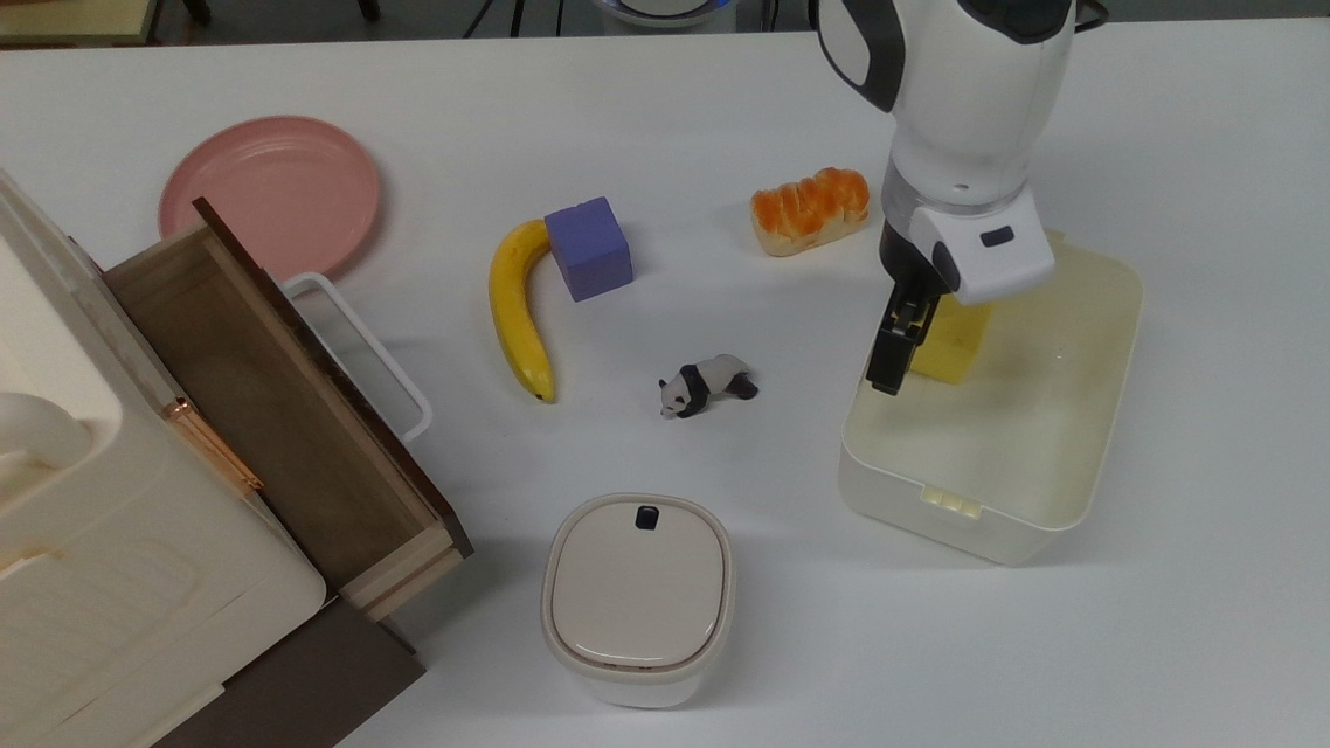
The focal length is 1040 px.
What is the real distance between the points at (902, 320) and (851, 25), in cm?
21.1
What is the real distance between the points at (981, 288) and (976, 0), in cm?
17.2
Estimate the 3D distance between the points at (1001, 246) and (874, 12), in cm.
15.9
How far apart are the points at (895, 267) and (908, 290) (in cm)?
2.0
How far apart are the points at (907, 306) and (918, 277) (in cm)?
3.3
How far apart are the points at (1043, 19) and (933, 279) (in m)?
0.207
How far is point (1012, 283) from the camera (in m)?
0.647
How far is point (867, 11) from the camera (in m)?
0.604
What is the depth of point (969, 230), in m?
0.647
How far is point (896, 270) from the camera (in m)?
0.727
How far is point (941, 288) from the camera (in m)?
0.725
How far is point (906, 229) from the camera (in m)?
0.679
